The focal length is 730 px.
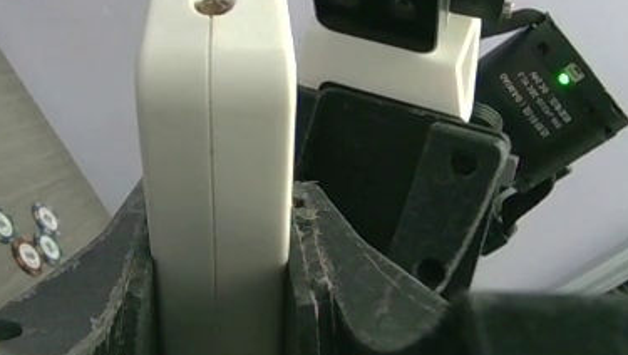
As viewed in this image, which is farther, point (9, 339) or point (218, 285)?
point (218, 285)

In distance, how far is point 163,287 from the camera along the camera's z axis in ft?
0.336

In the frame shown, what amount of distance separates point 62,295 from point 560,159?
0.242 m

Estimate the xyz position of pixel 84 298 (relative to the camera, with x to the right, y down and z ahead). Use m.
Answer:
(-0.028, 0.015, 0.087)

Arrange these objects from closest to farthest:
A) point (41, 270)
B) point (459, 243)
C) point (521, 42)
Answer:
1. point (459, 243)
2. point (521, 42)
3. point (41, 270)

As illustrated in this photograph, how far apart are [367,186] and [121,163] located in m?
0.719

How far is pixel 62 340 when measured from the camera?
7.4 cm

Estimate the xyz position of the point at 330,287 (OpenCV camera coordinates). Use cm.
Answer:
(0.2, 1.4, 9.3)

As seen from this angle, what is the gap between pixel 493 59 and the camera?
0.296 m

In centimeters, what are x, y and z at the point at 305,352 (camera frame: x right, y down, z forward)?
(-0.1, 2.1, 9.0)

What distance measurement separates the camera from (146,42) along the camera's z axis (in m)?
0.086

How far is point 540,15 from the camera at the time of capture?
0.290 metres

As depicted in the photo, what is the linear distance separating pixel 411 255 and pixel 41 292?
13.6cm

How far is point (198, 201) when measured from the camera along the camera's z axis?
0.094m

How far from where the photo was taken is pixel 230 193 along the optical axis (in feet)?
0.307

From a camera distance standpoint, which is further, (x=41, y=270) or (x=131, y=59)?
(x=131, y=59)

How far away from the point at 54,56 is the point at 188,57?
0.874 metres

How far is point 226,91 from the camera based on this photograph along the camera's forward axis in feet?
0.277

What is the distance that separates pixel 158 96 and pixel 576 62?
0.763 ft

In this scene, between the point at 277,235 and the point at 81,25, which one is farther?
the point at 81,25

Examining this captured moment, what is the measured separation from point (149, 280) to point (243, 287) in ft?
0.043

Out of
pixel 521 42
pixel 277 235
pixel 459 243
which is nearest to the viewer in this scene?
pixel 277 235

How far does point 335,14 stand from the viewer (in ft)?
0.762
